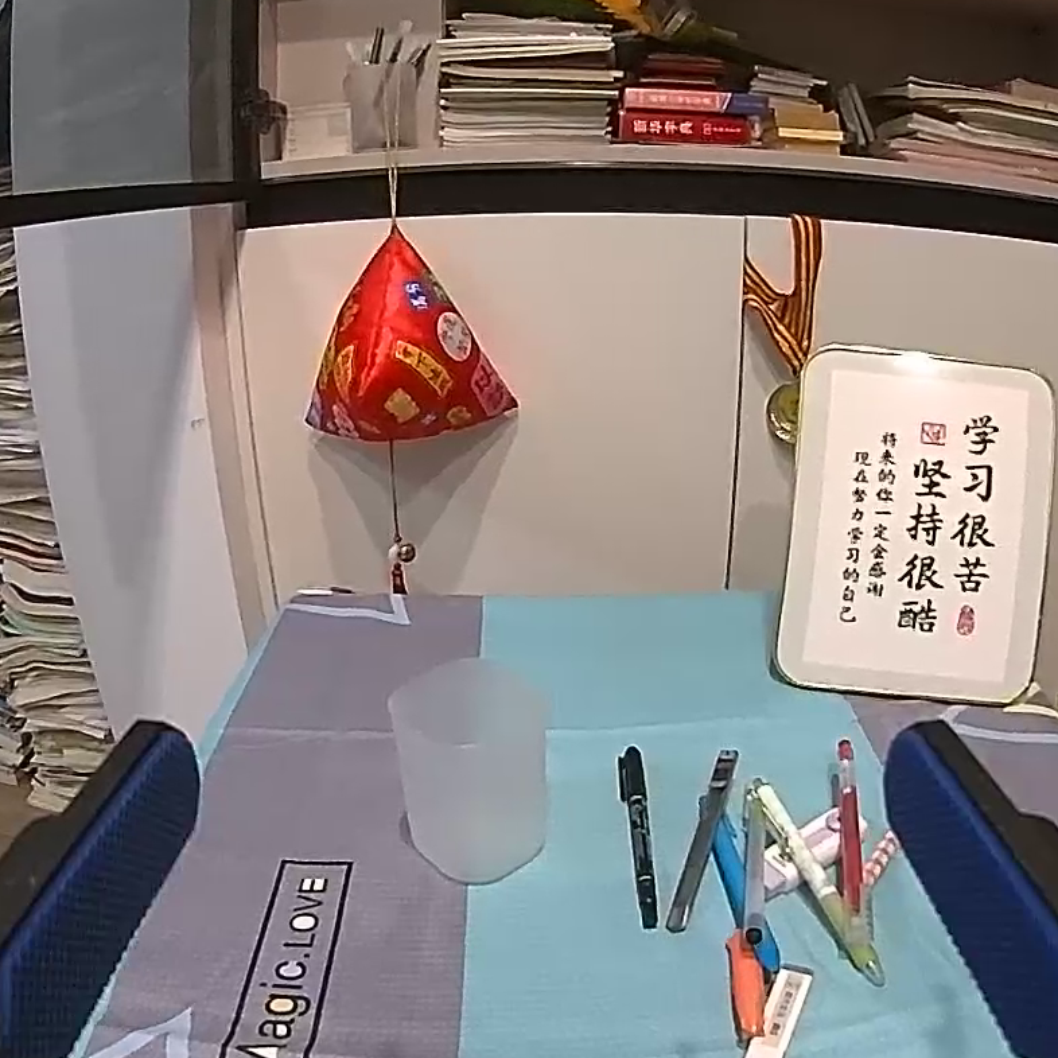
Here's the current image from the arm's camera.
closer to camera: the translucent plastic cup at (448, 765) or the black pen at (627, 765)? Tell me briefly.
The translucent plastic cup is in front.
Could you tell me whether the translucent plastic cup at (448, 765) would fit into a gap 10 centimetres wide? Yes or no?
yes
